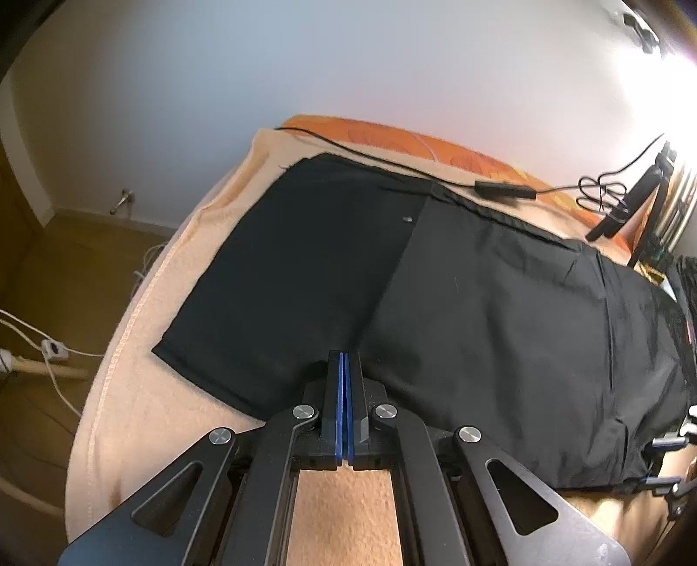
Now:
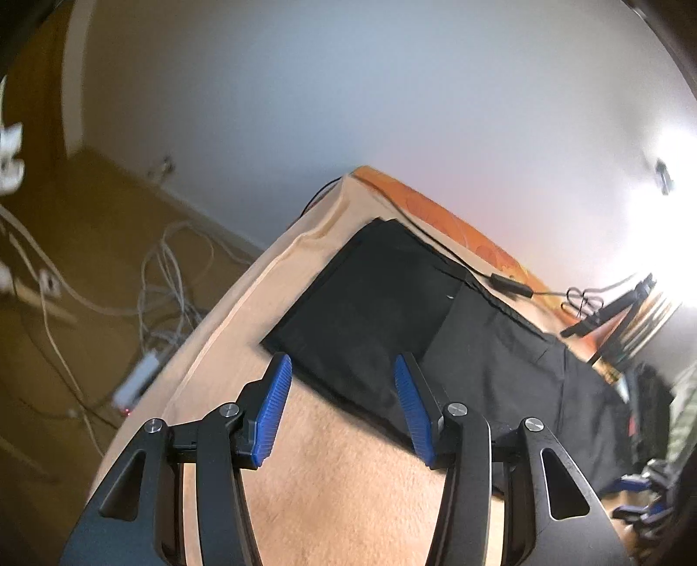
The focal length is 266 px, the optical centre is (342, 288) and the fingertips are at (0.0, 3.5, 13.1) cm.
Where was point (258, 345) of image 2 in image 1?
[153, 353]
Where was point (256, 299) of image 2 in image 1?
[155, 299]
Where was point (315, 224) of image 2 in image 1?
[219, 192]
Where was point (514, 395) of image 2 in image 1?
[541, 336]
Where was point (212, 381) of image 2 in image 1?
[120, 405]
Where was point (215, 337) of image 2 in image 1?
[117, 356]
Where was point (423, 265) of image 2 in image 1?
[366, 191]
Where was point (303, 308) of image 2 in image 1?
[201, 292]
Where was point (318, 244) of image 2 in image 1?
[223, 213]
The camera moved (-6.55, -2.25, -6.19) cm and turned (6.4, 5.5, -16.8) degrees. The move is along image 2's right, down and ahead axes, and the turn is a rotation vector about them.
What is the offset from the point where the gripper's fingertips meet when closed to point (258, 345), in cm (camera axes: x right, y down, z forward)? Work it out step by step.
Same point in image 1: (153, 353)
Lens distortion: too large to triangulate
Depth by eye ≈ 16.4 cm
Right of the camera ≈ -5.4 cm
Down from the camera ≈ 3.7 cm
Offset = (right, down, depth) - fingertips = (-5.4, 3.7, 16.4) - (0.0, 3.5, 13.1) = (-5.4, 0.2, 3.3) cm
Between the fingers? no
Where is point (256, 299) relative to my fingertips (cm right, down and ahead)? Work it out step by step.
Same point in image 1: (155, 299)
Lens distortion: too large to triangulate
Depth by eye ≈ 18.5 cm
Right of the camera ≈ -6.2 cm
Down from the camera ≈ 0.8 cm
Offset = (right, down, depth) - fingertips = (-6.2, 0.8, 18.5) - (0.0, 3.5, 13.1) = (-6.2, -2.7, 5.4) cm
Between the fingers? no
